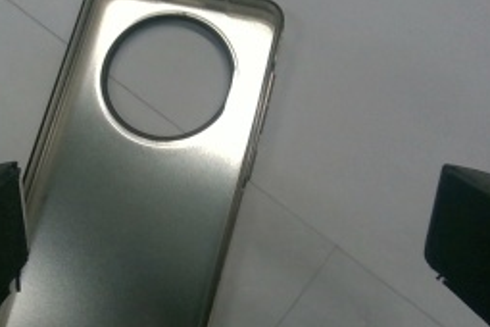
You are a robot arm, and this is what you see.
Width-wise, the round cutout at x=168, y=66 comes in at 5.1 cm.
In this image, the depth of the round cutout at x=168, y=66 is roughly 16.9 cm.
